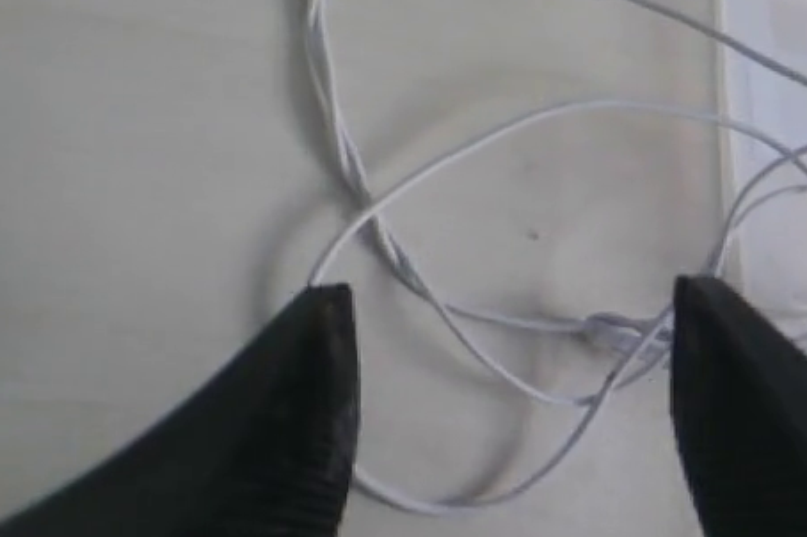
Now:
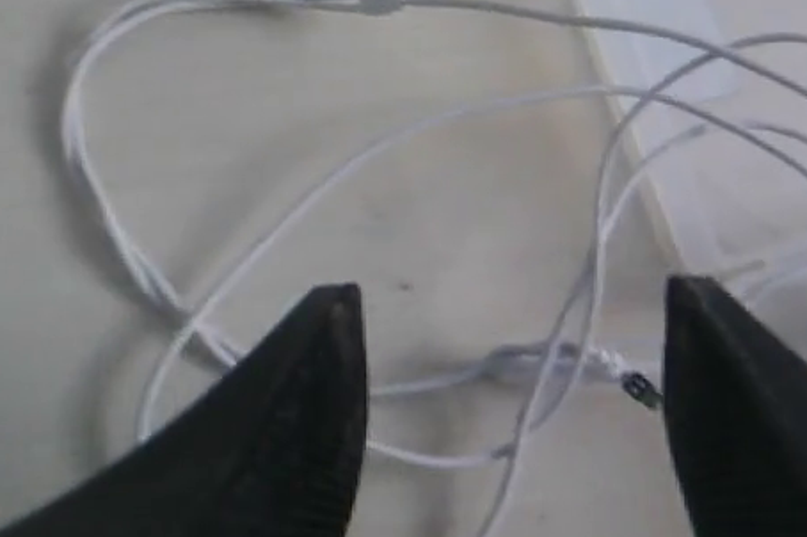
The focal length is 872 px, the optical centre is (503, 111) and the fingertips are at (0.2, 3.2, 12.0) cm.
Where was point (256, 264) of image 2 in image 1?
[431, 175]
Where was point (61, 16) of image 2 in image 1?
out of view
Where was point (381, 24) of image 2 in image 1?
[580, 2]
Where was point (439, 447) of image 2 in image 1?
[532, 381]
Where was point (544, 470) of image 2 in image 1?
[619, 427]
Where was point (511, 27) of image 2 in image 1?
[669, 44]
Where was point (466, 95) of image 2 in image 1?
[622, 89]
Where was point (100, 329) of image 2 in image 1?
[292, 185]
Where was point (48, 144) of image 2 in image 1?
[295, 6]
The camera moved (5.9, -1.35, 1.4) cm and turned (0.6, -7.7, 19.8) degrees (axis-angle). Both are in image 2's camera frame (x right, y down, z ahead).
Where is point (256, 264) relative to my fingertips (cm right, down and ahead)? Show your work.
Same point in image 1: (431, 175)
Lens distortion: small
Without the rotation = (431, 175) rotated by (-0.6, 7.7, -19.8) degrees = (574, 185)
Disparity in x = 574 − 256 = 318 px
Pixels from centre = 574 − 503 = 71 px
Depth = (focal length × move right − pixels from centre × move ahead) / disparity = (872 × 5.9 − 71 × 1.4) / 318 = (5144.8 − 99.4) / 318 = 5045.4 / 318 = 15.9 cm
Right of the camera = (x − centre x) × depth / focal length = (256 − 503) × 15.9 / 872 = -4.5 cm
Down from the camera = (y − centre y) × depth / focal length = (264 − 111) × 15.9 / 872 = 2.8 cm
Offset = (right, down, depth) − fingertips = (-4.5, 2.8, 15.9) − (0.2, 3.2, 12.0) = (-4.7, -0.4, 3.9) cm
Between the fingers? no
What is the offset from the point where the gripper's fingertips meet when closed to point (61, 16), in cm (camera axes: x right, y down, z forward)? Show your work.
Same point in image 1: out of view, so can't triangulate
Depth ≈ 16.5 cm
Right of the camera = (x − centre x) × depth / focal length = (61 − 503) × 16.5 / 872 = -8.4 cm
Down from the camera = (y − centre y) × depth / focal length = (16 − 111) × 16.5 / 872 = -1.8 cm
Offset = (right, down, depth) − fingertips = (-8.4, -1.8, 16.5) − (0.2, 3.2, 12.0) = (-8.6, -5.0, 4.5) cm
Between the fingers? no
